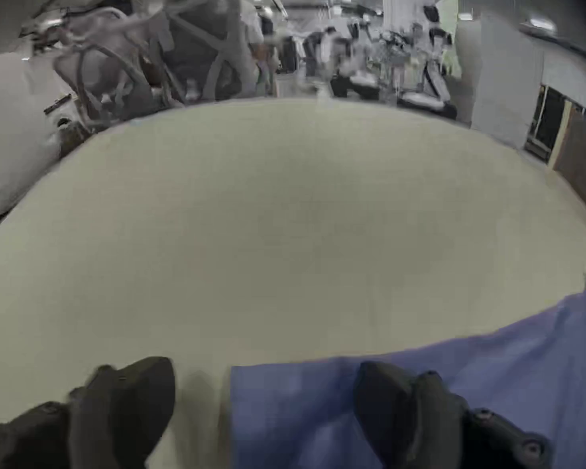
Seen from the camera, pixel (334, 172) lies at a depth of 235 mm.
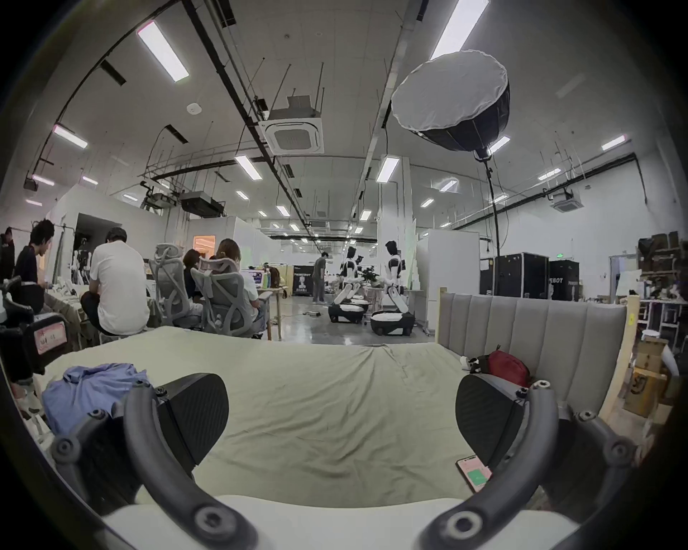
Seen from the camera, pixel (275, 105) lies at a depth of 3774 mm.
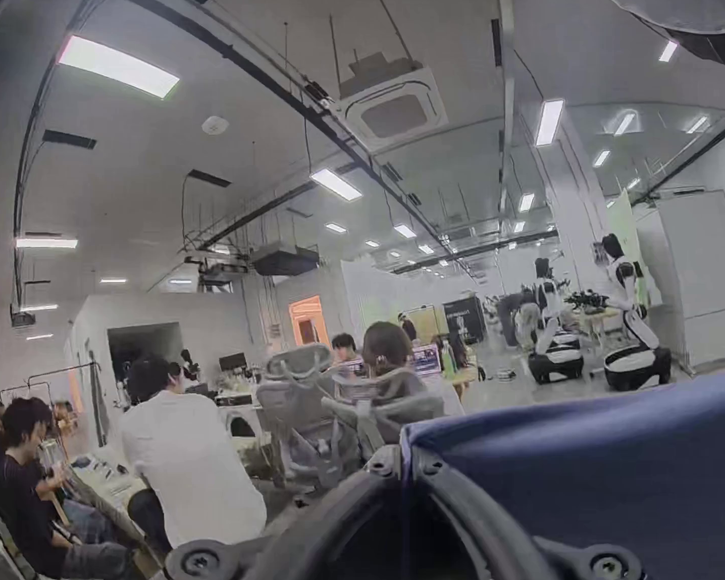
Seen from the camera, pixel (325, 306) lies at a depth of 7162 mm.
